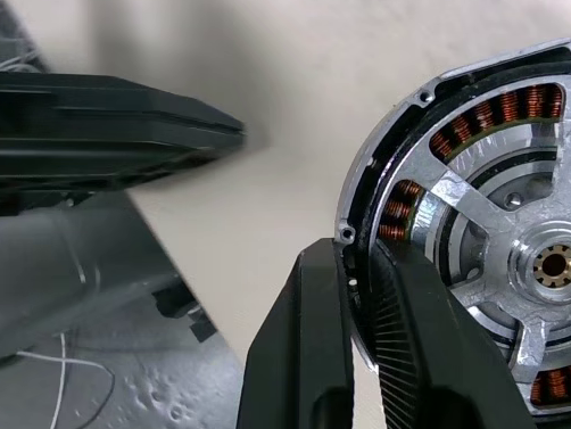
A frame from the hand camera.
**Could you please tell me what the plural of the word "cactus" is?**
The plural of "cactus" is "cacti", although "cactuses" is also accepted.

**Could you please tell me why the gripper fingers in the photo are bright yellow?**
The gripper fingers are actually black, not bright yellow.

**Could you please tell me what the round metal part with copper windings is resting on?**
It is resting on a pale, cream-coloured surface.

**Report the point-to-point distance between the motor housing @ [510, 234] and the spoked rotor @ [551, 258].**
10 mm.

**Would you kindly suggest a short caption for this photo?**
Black gripper beside a motor with copper windings

